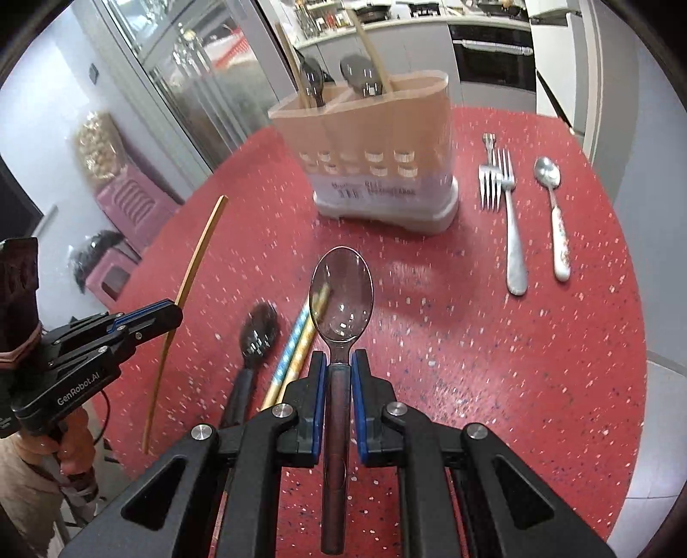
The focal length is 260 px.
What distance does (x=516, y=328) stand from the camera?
6.15 inches

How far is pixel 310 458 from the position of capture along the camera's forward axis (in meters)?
0.064

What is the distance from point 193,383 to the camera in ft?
0.736

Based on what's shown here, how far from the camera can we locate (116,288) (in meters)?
1.142

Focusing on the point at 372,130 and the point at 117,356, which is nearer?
the point at 117,356

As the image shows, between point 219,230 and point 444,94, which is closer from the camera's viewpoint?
point 444,94

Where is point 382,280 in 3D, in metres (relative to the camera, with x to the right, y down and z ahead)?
(0.038, -0.011, 0.218)

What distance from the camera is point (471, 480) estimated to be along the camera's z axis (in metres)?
0.049

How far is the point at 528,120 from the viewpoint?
29.3 cm

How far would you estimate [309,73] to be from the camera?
0.196 meters

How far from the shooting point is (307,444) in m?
0.067

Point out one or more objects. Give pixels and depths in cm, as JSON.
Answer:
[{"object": "ceramic-handled spoon", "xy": [554, 201], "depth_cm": 18.8}, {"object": "holder", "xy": [373, 142], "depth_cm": 17.1}, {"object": "dark spoon", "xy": [257, 330], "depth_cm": 22.0}, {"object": "translucent brown spoon", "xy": [342, 295], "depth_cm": 13.6}]

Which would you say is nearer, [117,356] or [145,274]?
[117,356]

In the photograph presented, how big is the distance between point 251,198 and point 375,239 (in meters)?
0.242

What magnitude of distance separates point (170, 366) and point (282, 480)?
18.4cm

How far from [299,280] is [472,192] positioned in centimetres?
20.3

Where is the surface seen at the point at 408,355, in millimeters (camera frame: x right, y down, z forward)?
(51, 43, 176)

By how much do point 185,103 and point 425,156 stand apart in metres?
1.102
